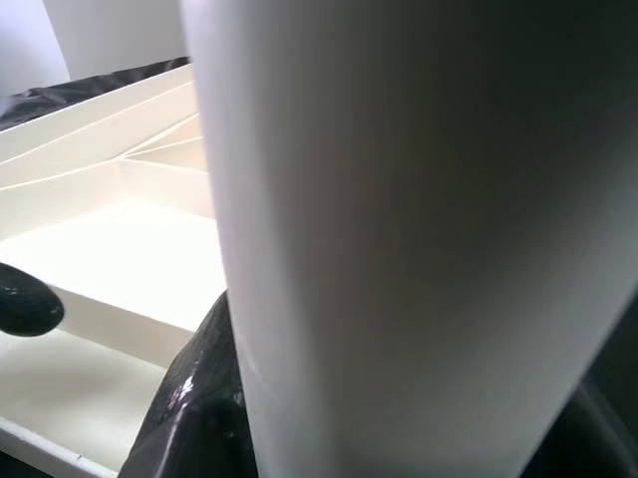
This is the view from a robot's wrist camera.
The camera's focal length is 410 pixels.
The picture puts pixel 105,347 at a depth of 7.2 in.
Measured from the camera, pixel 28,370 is 6.6 in away.
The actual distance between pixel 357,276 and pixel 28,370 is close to 7.0 in.
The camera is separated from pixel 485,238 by 1.8 in.
